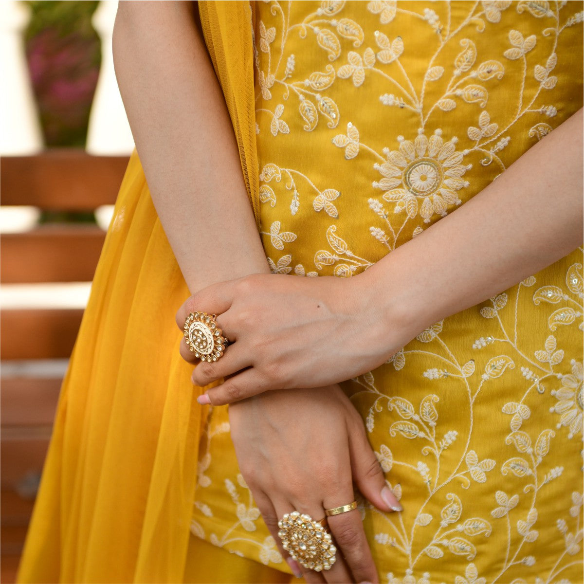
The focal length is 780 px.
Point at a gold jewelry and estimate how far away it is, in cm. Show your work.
Position in the image: (307, 541)
Opposite edges: (283, 517), (331, 566)
Span in pixels = √((331 − 283)² + (566 − 517)²) = 69 px
True span ≈ 3.7 cm
Depth = focal length × true span ÷ span in pixels = 780 × 3.7 ÷ 69 = 41.8 cm
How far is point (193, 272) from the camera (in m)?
0.433
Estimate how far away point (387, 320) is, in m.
0.398
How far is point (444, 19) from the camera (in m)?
0.394
